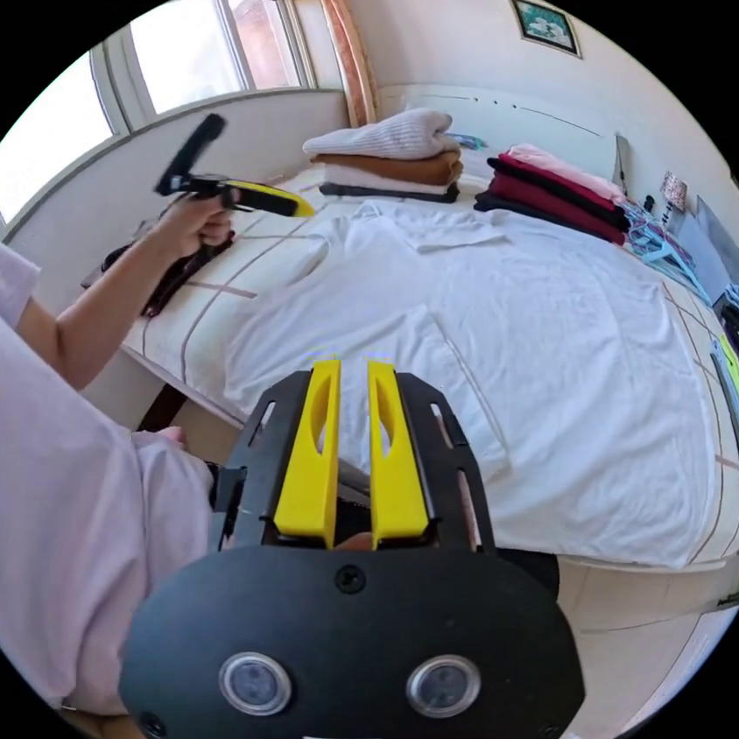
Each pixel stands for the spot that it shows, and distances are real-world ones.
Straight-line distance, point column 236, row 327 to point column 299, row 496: thirty-four centimetres.
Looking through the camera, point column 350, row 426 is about twenty-four centimetres away.
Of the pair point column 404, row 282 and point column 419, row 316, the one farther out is point column 404, row 282.
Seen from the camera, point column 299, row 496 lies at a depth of six centimetres.
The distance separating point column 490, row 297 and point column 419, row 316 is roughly ten centimetres.
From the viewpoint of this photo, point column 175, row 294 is forty-five centimetres away.
